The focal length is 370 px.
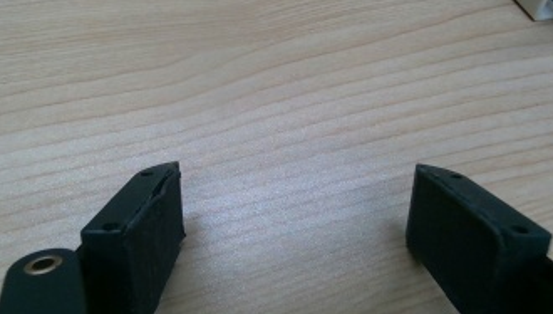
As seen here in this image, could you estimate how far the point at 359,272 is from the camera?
0.103 metres

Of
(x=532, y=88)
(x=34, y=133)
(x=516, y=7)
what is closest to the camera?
(x=34, y=133)

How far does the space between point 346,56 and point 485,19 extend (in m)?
0.067

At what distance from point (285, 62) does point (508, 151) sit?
0.279ft

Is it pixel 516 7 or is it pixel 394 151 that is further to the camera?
pixel 516 7

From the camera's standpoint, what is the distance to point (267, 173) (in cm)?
11.8

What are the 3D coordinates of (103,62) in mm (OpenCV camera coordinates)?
(-68, -37, 140)

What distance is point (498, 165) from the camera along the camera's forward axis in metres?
0.124

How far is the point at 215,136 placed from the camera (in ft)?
0.408

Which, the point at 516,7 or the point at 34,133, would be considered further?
the point at 516,7

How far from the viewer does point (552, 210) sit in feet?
0.380

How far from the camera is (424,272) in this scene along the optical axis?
10.4 centimetres

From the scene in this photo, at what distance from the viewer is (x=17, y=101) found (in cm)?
12.8

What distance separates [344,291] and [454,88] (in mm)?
89

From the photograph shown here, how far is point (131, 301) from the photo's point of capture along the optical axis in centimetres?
6.5

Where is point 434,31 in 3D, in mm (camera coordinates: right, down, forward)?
(66, -53, 157)

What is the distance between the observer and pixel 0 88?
0.431 feet

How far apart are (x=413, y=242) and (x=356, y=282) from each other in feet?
0.066

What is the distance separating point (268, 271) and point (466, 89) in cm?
10.1

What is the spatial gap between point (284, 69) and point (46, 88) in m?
0.090

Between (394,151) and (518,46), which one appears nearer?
(394,151)

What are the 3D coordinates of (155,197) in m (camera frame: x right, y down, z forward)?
(-0.026, 0.009, 0.076)

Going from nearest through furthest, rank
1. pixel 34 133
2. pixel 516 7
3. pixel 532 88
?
pixel 34 133
pixel 532 88
pixel 516 7
